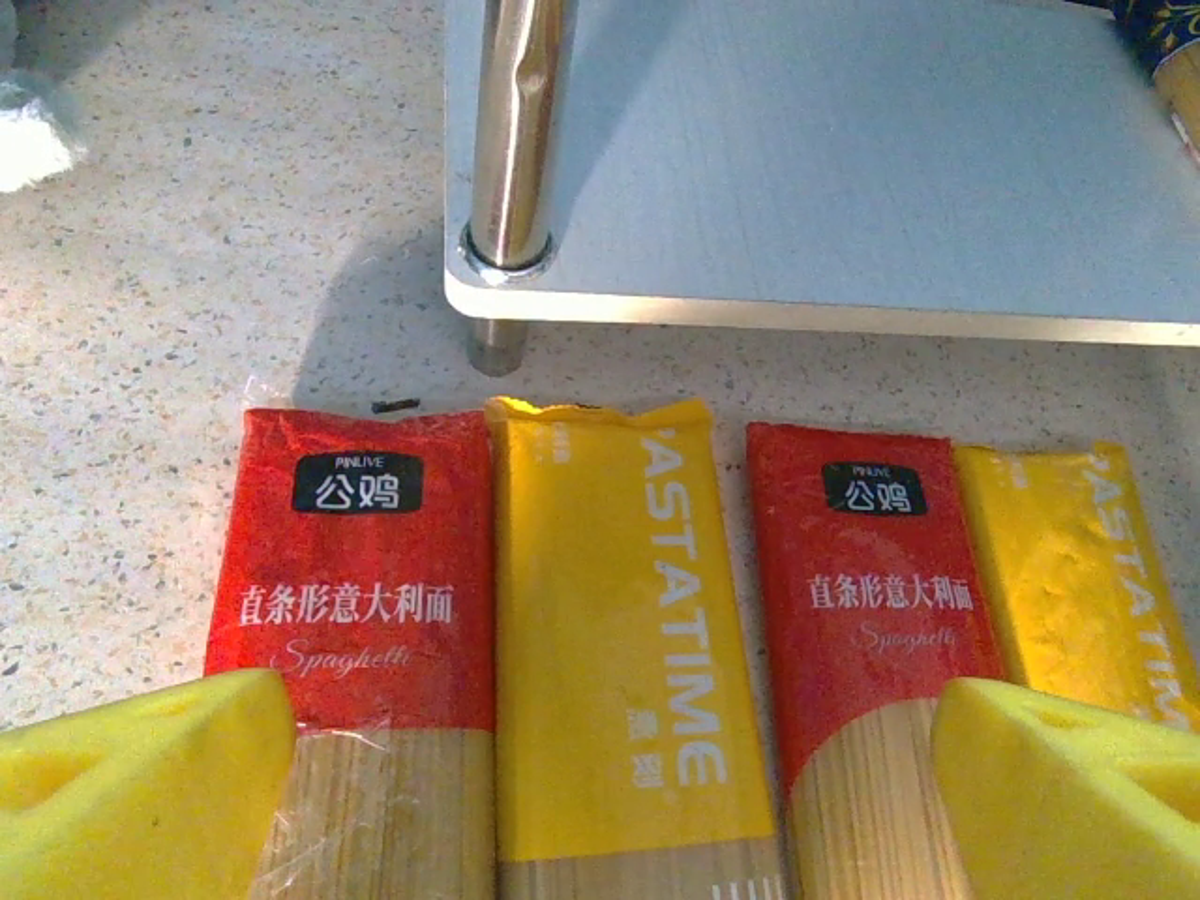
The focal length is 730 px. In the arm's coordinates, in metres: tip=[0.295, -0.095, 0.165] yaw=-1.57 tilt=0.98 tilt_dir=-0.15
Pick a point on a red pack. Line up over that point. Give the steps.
Red pack: at (357, 572)
Going straight down, the gripper lands at: (506, 783)
Gap right in the picture ≈ -0.050 m
Gap up in the picture ≈ 0.056 m
Picture right, in the arm's axes = (cos(yaw), sin(yaw)) = (cos(-1.57), sin(-1.57)) = (0.001, -1.000)
Picture up, in the arm's axes = (-sin(yaw), cos(yaw)) = (1.000, 0.001)
Move = gap right × picture right + gap up × picture up = -0.050 × (0.001, -1.000) + 0.056 × (1.000, 0.001) = (0.056, 0.050) m
Goal = tip + move = (0.295, -0.095) + (0.056, 0.050) = (0.351, -0.045) m
Distance to move = √(0.056² + 0.050²) = 0.075 m
Lined up already (within 0.02 m)? 0.075 ≥ 0.02, so no
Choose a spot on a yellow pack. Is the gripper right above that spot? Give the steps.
Yellow pack: at (1084, 619)
Going straight down, the gripper lands at: (506, 783)
Gap right in the picture ≈ 0.205 m
Gap up in the picture ≈ 0.059 m
Picture right, in the arm's axes = (cos(yaw), sin(yaw)) = (cos(-1.57), sin(-1.57)) = (0.001, -1.000)
Picture up, in the arm's axes = (-sin(yaw), cos(yaw)) = (1.000, 0.001)
Move = gap right × picture right + gap up × picture up = 0.205 × (0.001, -1.000) + 0.059 × (1.000, 0.001) = (0.059, -0.205) m
Goal = tip + move = (0.295, -0.095) + (0.059, -0.205) = (0.354, -0.300) m
Distance to move = √(0.059² + (-0.205)²) = 0.213 m
Lined up (within 0.02 m)? 0.213 ≥ 0.02, so no
